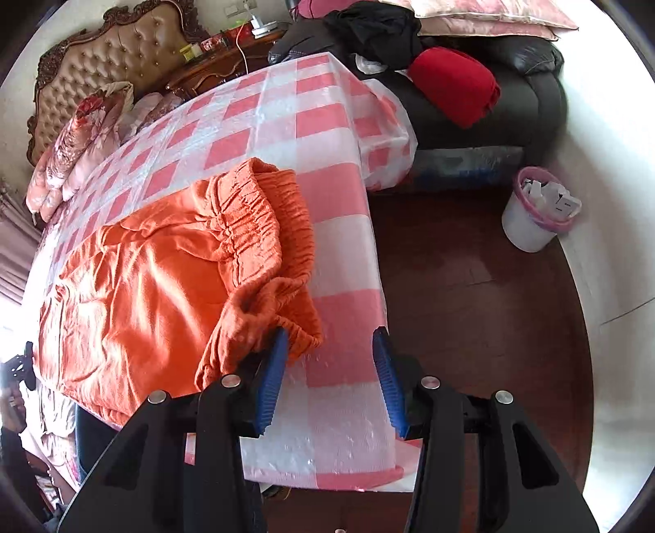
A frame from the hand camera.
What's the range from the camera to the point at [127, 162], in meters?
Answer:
It's 0.369 m away.
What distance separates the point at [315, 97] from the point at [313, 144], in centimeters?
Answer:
It comes to 11.1 cm.
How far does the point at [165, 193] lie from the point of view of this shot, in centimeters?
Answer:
It's about 26.1 cm away.
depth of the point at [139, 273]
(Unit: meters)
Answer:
I'd estimate 0.181 m.
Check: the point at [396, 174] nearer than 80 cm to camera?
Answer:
yes
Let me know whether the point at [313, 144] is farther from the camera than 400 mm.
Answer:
no
